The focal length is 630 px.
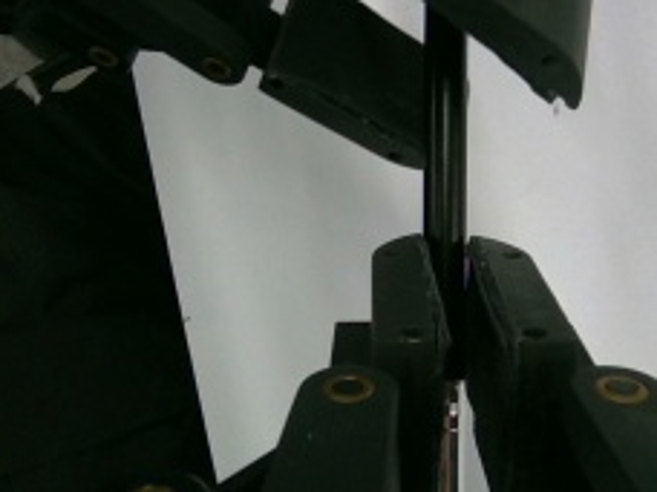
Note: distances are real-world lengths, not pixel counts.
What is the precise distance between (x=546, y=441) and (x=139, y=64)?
0.200m

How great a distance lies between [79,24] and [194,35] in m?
0.022

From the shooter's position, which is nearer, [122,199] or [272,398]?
[272,398]

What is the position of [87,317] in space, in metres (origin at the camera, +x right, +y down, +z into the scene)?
(-0.095, 0.029, 0.261)

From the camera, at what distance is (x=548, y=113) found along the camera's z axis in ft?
0.595

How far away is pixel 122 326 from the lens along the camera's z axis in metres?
0.261

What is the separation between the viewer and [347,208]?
7.75 inches

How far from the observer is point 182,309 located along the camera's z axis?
209 millimetres

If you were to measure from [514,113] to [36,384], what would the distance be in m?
0.202

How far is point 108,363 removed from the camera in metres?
0.257

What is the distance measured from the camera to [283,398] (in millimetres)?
194

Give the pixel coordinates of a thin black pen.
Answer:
(445, 151)

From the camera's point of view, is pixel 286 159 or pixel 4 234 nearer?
pixel 286 159

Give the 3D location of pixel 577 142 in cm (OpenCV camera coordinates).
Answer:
(7.3, -3.1, 17.7)

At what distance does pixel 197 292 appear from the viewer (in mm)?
209

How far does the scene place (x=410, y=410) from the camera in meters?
0.073

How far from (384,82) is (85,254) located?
0.632 feet
